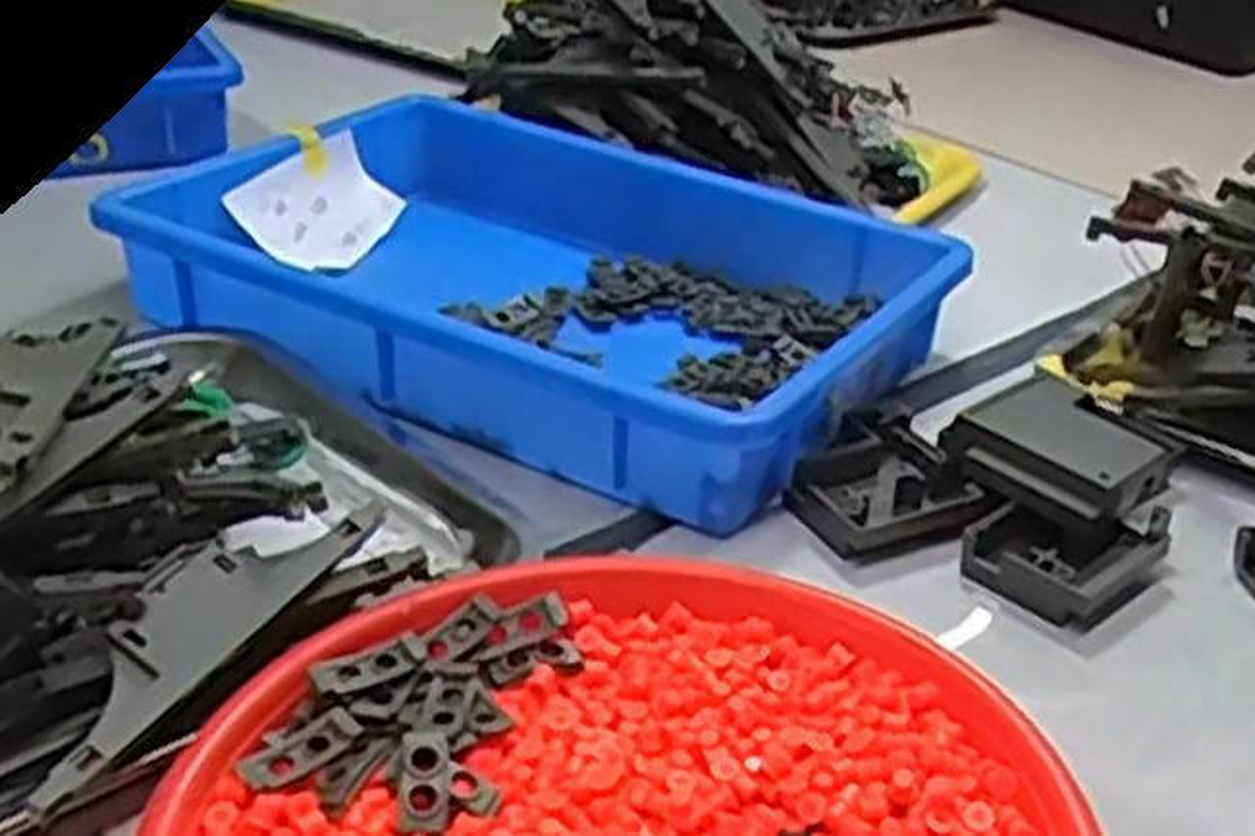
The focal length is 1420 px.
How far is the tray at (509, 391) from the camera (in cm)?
71.3
